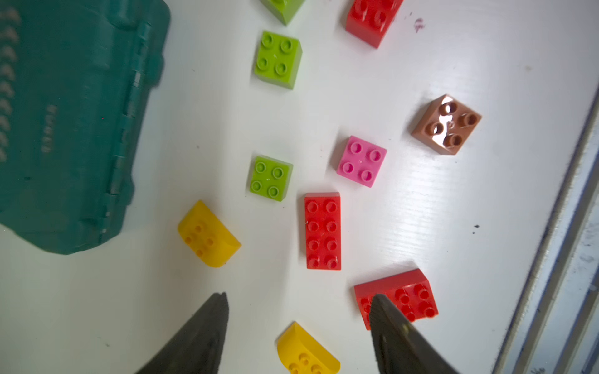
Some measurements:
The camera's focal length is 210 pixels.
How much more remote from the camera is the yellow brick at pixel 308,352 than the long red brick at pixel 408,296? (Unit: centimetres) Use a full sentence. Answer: Taking the long red brick at pixel 408,296 as the reference, the yellow brick at pixel 308,352 is farther away by 2.7 centimetres.
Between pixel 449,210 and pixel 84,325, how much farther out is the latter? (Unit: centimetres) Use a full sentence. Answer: The difference in camera distance, pixel 84,325 minus pixel 449,210, is 8.8 centimetres.
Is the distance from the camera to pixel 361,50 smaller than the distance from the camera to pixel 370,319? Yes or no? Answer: No
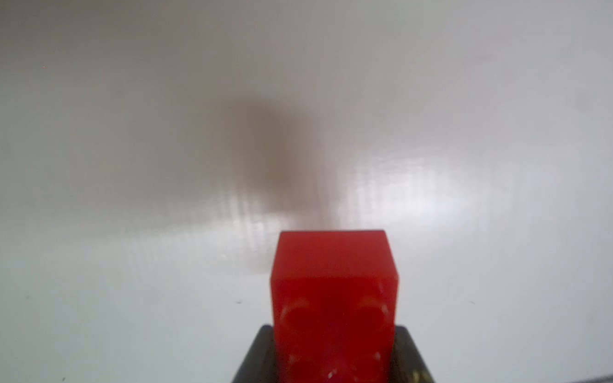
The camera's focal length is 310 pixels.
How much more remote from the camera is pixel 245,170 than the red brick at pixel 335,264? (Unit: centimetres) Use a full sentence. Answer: Taking the red brick at pixel 335,264 as the reference, pixel 245,170 is farther away by 5.4 centimetres.
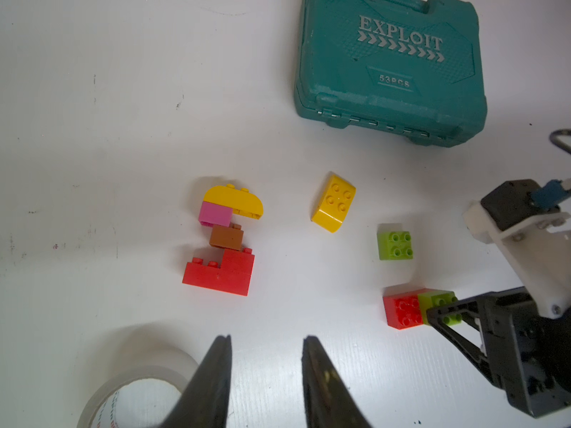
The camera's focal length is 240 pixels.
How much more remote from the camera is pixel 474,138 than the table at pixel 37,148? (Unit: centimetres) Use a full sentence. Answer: Taking the table at pixel 37,148 as the reference, pixel 474,138 is farther away by 14.4 centimetres.
